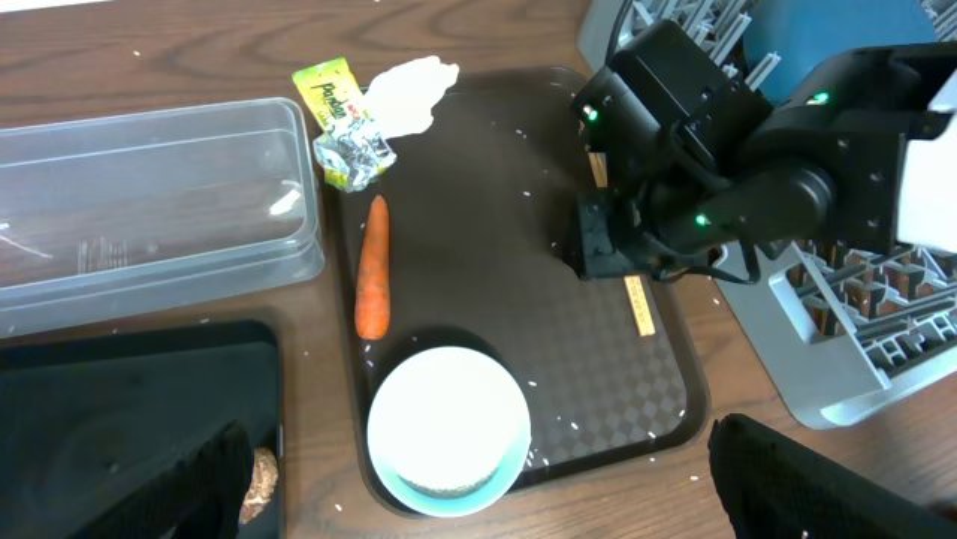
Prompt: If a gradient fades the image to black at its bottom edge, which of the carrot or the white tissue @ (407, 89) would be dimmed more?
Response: The carrot

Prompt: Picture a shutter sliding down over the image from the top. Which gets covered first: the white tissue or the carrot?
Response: The white tissue

